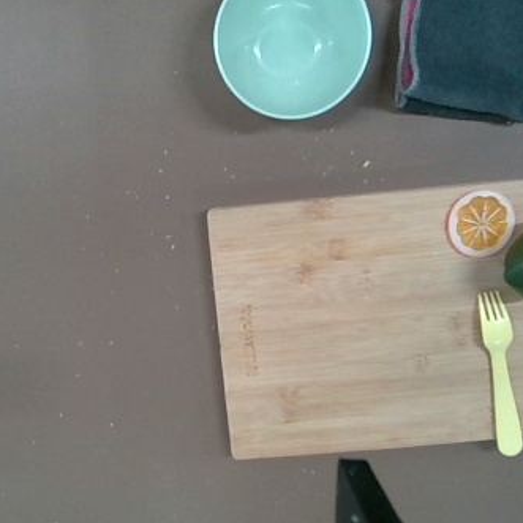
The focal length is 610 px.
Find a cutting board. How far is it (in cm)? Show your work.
Location: (348, 323)
Endpoints: (398, 191), (421, 444)
Size in pixels = √((421 − 398)² + (444 − 191)²) = 254 px
True size ≈ 23.7 cm
Depth = focal length × true size ÷ size in pixels = 610 × 23.7 ÷ 254 = 56.9 cm
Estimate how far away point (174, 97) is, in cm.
52.9
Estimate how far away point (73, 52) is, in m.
0.526
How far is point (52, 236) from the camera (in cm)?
55.7
